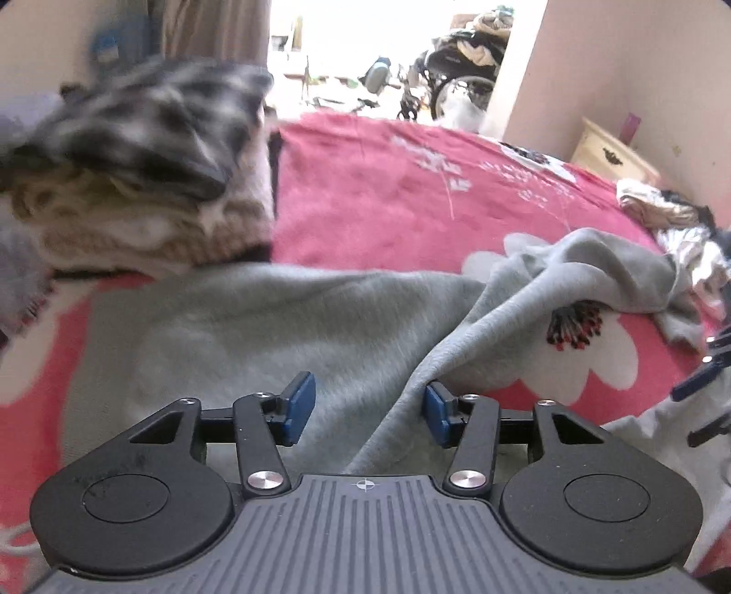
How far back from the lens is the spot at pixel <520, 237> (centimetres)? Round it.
42 cm
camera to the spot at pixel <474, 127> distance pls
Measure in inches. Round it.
66 in
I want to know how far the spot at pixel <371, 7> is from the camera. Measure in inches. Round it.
73 in
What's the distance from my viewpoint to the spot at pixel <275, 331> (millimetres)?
232 mm
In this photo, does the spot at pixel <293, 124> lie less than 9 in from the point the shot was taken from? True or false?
False
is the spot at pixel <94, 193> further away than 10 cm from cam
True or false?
True
